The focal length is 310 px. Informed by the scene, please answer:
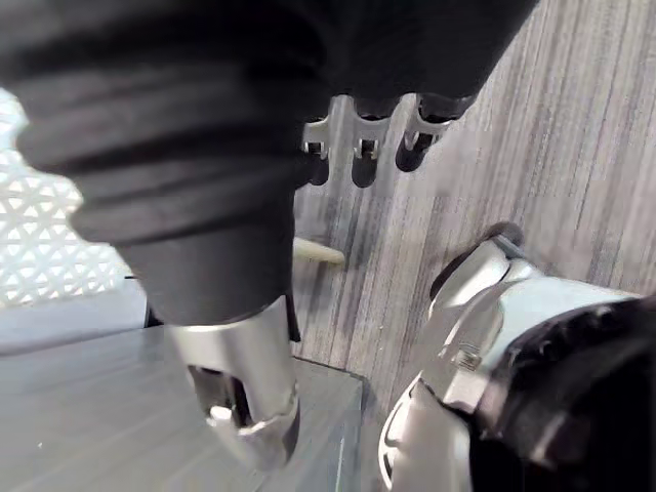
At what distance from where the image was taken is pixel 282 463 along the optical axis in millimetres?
86

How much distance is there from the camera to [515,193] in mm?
521

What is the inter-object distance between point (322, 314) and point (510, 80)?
52.9 cm

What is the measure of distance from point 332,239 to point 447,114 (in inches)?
19.28

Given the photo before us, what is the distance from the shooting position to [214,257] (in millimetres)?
56

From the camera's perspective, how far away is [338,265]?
60.9 centimetres

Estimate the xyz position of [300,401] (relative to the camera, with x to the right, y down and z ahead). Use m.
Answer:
(-0.028, 0.216, 0.466)

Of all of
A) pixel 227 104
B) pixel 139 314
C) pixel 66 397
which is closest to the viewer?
pixel 227 104

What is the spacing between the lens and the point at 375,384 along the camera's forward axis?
58.4 centimetres

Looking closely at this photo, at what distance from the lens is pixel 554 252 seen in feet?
1.652

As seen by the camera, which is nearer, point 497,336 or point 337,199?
point 497,336

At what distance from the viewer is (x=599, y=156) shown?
1.597ft

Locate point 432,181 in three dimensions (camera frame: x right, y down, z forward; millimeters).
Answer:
(202, -136, 560)

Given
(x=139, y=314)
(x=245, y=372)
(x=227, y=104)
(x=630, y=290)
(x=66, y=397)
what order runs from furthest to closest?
(x=139, y=314)
(x=630, y=290)
(x=66, y=397)
(x=245, y=372)
(x=227, y=104)

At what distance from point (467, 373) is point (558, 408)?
2.5 cm

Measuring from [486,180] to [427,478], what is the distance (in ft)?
1.772

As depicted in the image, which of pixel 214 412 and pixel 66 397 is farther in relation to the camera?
pixel 66 397

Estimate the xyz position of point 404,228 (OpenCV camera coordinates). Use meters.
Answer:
(0.156, -0.054, 0.573)

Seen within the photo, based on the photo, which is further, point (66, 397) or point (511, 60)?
point (511, 60)

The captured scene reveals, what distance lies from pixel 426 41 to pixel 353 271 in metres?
0.539

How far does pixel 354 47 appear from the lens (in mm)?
64

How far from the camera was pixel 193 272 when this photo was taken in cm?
5.6

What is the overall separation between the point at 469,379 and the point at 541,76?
621 millimetres
